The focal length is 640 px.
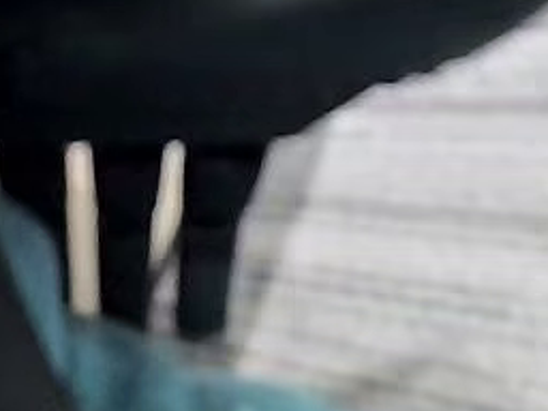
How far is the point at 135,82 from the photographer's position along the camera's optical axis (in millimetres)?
64

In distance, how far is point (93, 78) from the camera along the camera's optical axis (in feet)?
0.206

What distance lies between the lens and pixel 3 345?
0.212 feet

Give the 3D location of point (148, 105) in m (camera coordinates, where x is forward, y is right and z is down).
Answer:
(0.069, -0.013, -0.011)

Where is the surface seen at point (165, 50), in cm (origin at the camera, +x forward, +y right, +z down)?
(6.1, -1.0, -1.4)

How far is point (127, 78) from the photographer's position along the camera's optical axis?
6.4cm

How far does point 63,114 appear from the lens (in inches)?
2.63

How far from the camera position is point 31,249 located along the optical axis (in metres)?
0.092

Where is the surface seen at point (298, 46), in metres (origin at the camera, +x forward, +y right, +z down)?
(0.064, 0.002, -0.015)

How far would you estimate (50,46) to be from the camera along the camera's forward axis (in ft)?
0.190

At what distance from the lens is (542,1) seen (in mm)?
71

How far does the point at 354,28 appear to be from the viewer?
0.209 ft
